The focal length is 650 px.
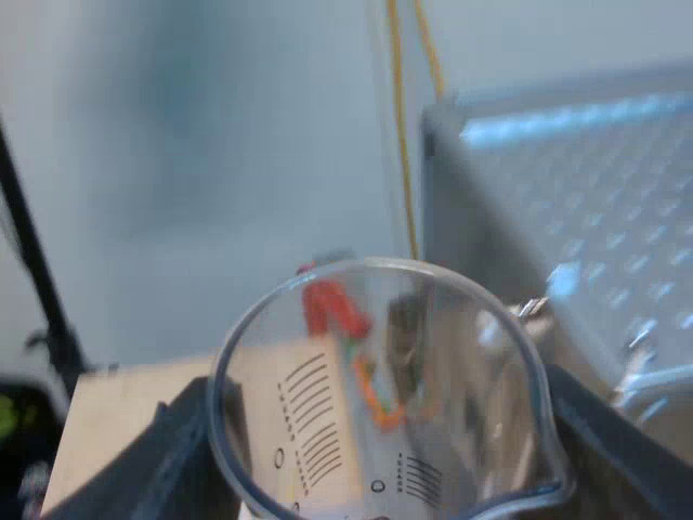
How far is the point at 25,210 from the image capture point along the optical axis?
803mm

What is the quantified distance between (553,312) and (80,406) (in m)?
0.572

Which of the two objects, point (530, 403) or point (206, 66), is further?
point (206, 66)

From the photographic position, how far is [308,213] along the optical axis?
3.923ft

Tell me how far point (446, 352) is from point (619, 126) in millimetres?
270

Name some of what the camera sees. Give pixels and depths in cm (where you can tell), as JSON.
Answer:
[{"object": "machine", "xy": [563, 217], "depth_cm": 28.6}, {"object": "measuring glass", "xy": [379, 423]}]

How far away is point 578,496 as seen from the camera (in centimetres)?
8.3

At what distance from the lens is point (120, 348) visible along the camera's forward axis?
1289mm

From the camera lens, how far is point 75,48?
3.291ft

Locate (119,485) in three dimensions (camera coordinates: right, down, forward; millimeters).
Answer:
(-29, 26, 82)

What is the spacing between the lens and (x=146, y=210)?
3.767 feet

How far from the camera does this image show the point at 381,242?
124.8 centimetres

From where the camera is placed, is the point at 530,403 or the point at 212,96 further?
the point at 212,96

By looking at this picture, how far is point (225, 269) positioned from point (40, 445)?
0.472 meters

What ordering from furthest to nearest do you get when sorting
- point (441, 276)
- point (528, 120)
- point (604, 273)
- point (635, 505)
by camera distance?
point (528, 120)
point (604, 273)
point (441, 276)
point (635, 505)

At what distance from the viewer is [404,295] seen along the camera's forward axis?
13.0 cm

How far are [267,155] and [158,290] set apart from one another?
338 mm

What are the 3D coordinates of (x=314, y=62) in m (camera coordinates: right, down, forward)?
(-0.066, -0.346, 1.062)
